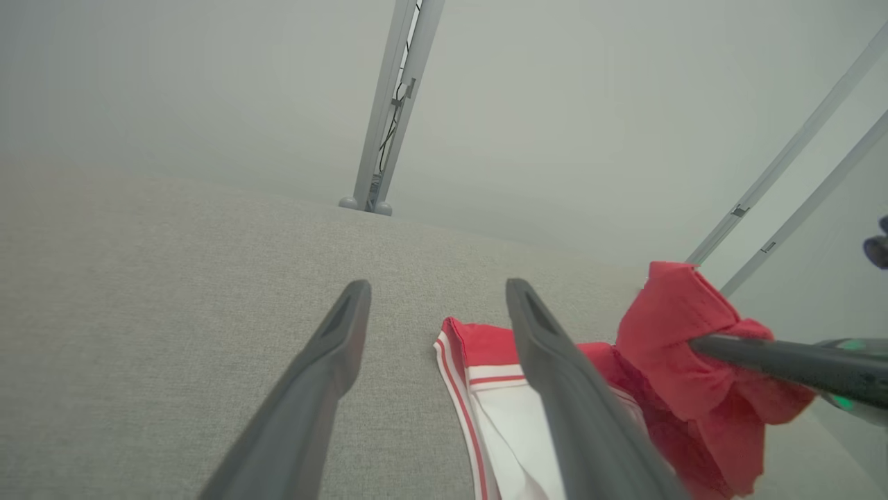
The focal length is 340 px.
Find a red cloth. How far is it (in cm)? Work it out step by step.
Position in the image: (710, 401)
Endpoints: (640, 292), (763, 455)
Size in pixels = sqrt((763 - 640)**2 + (455 - 292)**2) = 204 px
True size ~ 11.2 cm
Distance from the camera = focal length * true size / size in pixels = 340 * 11.2 / 204 = 18.7 cm
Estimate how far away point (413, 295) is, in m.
0.34
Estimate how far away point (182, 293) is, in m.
0.25
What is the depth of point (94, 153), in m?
0.58
